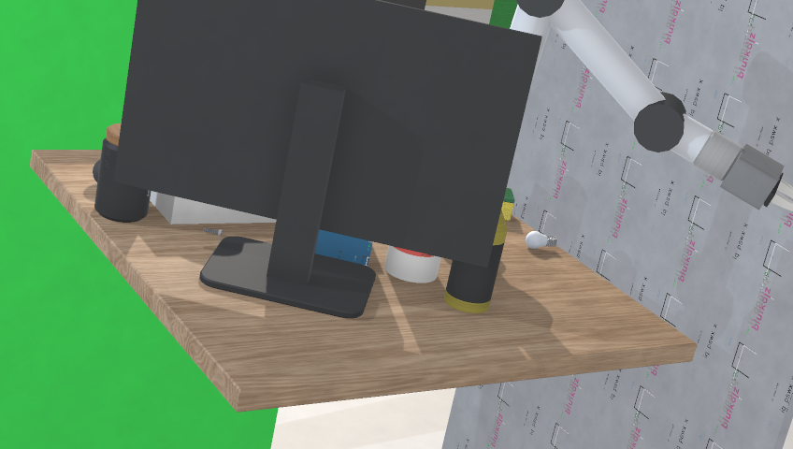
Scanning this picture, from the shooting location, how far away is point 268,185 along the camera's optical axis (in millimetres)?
1913

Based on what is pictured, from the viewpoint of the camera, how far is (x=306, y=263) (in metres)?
1.916

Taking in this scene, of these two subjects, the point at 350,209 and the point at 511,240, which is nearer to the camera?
the point at 350,209

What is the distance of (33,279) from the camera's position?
2679 mm

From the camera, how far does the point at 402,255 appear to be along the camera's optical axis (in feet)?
6.635

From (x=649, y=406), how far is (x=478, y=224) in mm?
698

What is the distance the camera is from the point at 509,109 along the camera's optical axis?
1840 mm

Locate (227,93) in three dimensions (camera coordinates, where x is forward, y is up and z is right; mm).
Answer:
(1877, 170, -218)

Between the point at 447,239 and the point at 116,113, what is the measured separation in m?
0.946

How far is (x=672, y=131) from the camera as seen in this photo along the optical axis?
2.048 m

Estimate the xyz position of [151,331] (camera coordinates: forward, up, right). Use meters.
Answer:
(2.860, -0.210, -0.483)

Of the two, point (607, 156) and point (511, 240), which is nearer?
point (511, 240)

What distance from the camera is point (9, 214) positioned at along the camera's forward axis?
8.538 ft

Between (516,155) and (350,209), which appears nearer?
(350,209)

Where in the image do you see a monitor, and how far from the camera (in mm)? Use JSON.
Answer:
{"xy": [325, 132], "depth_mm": 1851}

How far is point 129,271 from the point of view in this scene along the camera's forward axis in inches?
75.18

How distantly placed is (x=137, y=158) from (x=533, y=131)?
0.965m

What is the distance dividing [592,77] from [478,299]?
710 mm
